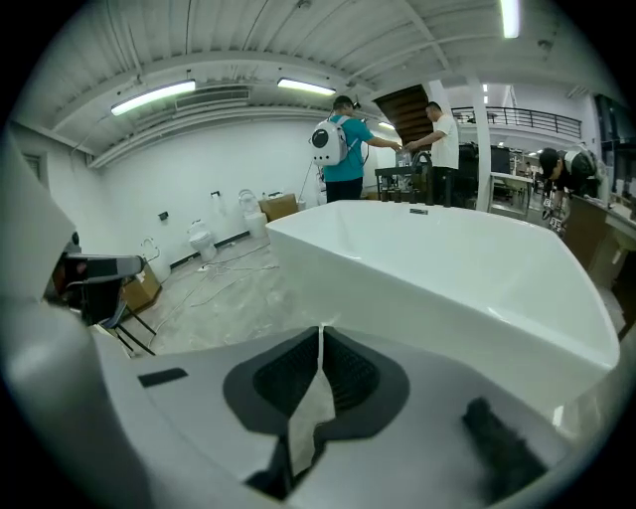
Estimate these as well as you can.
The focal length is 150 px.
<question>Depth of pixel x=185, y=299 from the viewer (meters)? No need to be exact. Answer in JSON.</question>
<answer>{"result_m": 1.37}</answer>
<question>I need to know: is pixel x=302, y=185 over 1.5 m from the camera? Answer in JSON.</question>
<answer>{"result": true}</answer>
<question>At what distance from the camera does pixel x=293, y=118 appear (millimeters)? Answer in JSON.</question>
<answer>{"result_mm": 3062}</answer>
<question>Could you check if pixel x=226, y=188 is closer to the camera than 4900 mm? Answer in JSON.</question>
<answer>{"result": true}</answer>
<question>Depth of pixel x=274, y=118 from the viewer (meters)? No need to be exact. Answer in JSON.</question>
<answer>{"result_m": 2.82}</answer>
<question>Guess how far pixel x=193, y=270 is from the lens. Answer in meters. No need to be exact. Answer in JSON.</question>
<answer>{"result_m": 2.09}</answer>
